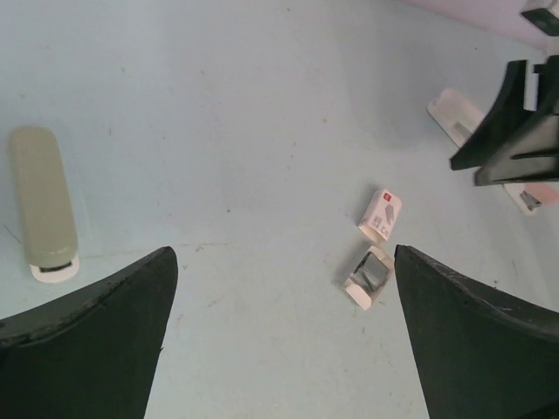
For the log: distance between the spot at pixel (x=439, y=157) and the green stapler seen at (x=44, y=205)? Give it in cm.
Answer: 45.2 centimeters
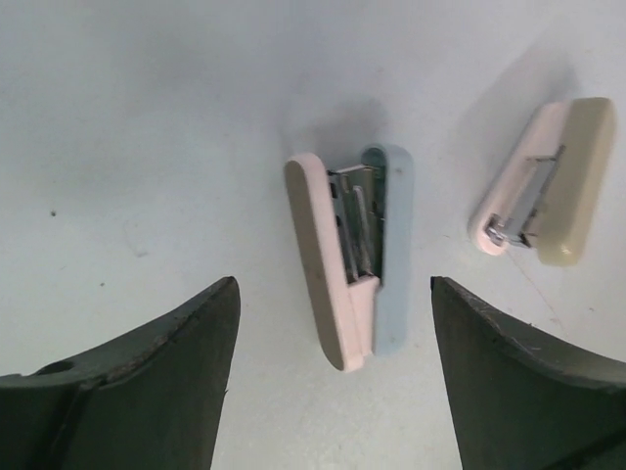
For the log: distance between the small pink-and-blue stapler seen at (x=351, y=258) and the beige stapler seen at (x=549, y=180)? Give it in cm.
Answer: 12.1 centimeters
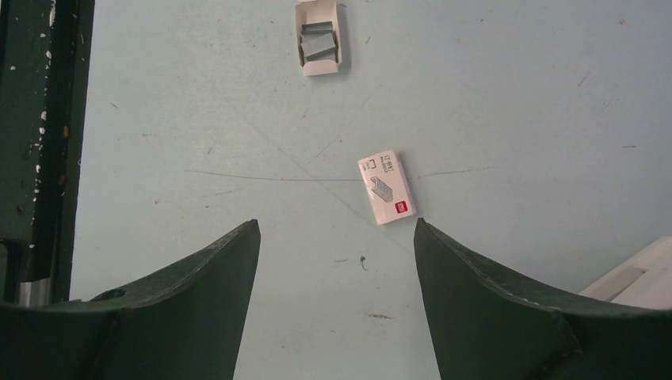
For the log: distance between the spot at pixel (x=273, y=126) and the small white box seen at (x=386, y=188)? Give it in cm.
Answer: 10.9 centimeters
